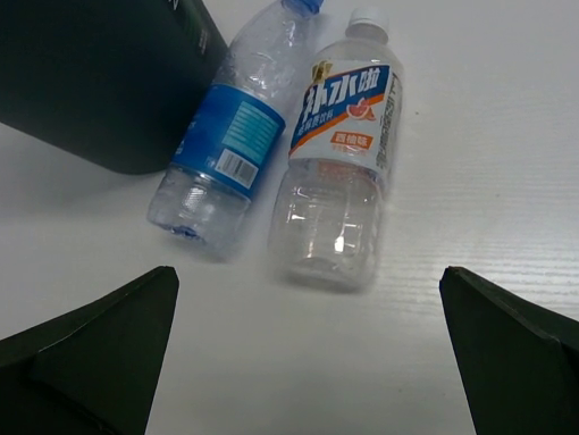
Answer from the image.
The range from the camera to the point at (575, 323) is 9.2 cm.
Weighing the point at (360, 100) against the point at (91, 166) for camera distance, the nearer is the point at (360, 100).
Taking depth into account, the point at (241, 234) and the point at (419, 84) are 17.9 cm apart.
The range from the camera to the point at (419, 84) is 33.8 cm.
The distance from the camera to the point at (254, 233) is 34.4 cm.
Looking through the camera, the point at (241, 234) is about 34.7 cm away.
